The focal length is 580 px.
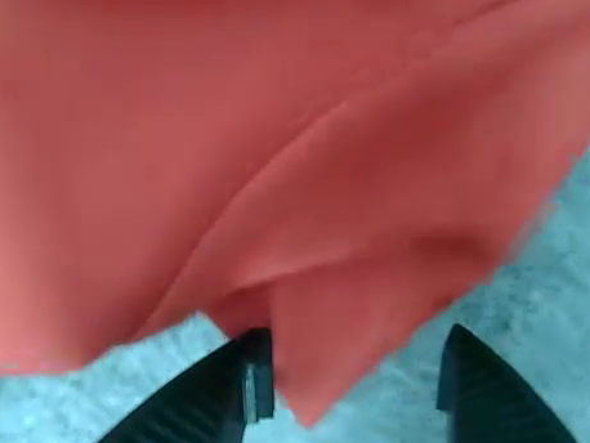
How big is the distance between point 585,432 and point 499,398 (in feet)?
0.280

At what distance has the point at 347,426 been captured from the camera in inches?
6.37

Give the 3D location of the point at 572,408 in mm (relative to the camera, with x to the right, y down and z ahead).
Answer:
(76, 51, 159)

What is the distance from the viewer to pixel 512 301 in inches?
5.29

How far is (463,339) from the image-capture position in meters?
0.120

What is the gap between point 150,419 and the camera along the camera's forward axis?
0.100 m

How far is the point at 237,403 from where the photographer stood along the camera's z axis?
0.113 metres

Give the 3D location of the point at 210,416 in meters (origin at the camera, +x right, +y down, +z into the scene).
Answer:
(-0.015, 0.034, 0.102)

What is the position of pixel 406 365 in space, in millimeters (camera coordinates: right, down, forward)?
(26, 34, 137)

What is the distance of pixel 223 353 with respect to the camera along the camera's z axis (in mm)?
122

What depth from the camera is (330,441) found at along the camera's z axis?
16.6cm

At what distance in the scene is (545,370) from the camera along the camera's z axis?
0.488ft

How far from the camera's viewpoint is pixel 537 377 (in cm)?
15.1
